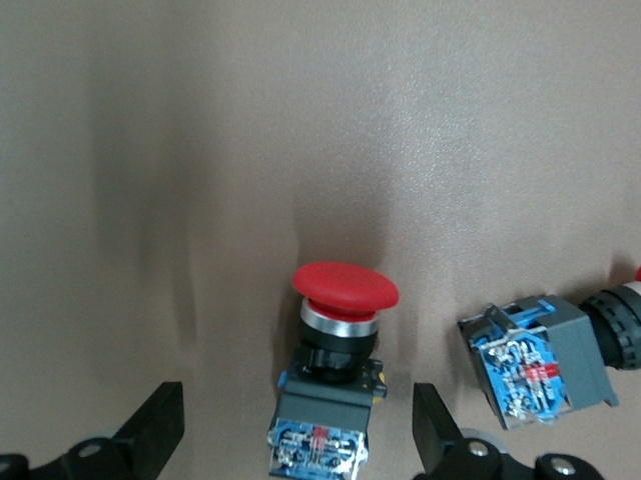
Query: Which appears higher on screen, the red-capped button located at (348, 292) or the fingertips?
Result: the red-capped button located at (348, 292)
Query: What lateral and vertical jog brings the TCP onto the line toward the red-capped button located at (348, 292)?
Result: 1.8 cm to the right, 4.9 cm up
